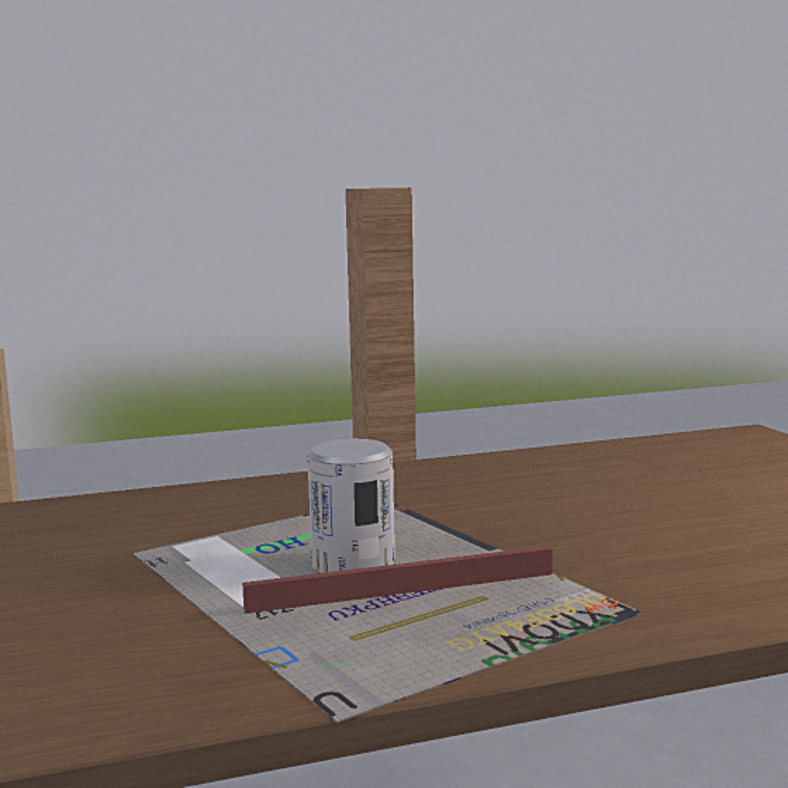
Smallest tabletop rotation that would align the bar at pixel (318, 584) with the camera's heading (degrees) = 75
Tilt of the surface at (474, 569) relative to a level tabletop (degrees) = 90
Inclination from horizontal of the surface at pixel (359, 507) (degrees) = 90
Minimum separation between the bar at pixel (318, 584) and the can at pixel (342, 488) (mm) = 26
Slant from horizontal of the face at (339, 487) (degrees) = 90
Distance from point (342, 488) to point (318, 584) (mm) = 82
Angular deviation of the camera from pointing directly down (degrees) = 78
